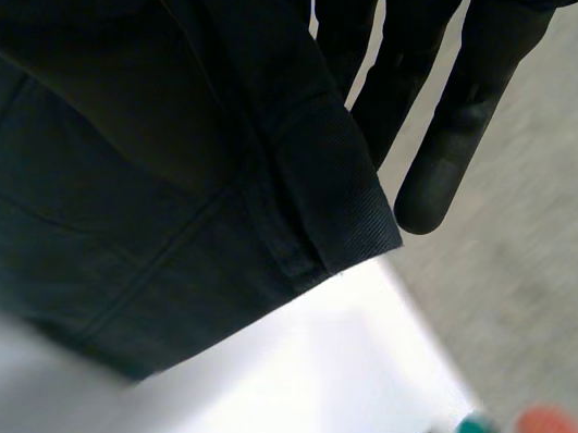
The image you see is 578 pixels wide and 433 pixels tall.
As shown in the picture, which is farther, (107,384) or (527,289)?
(527,289)

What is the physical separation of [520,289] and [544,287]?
0.097 ft

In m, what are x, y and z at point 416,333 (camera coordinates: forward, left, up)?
(0.625, -0.186, -0.171)

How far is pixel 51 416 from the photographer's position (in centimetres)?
23.8

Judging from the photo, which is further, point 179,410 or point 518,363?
point 518,363

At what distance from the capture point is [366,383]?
459 mm

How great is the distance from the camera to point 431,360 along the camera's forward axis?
2.015 ft

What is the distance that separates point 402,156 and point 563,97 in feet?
0.752

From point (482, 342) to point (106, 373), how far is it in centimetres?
54.9

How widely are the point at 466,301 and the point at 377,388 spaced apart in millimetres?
246

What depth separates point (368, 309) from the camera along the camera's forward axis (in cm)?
56.2

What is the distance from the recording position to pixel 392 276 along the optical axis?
67.6 centimetres

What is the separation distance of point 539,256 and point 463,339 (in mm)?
169

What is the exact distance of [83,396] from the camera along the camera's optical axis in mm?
254

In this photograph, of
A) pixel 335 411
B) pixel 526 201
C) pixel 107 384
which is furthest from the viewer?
pixel 526 201

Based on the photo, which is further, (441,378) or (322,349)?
(441,378)

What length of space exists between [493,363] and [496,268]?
14.6 cm

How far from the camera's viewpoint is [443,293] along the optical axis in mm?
654

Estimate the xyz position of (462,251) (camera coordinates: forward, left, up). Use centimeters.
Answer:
(63.1, -25.5, -5.2)

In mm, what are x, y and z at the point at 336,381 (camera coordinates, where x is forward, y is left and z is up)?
(424, -48, -164)

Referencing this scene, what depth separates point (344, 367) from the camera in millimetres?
447

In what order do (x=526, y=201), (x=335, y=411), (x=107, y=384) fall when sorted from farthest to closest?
(x=526, y=201), (x=335, y=411), (x=107, y=384)

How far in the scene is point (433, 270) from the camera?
656 millimetres
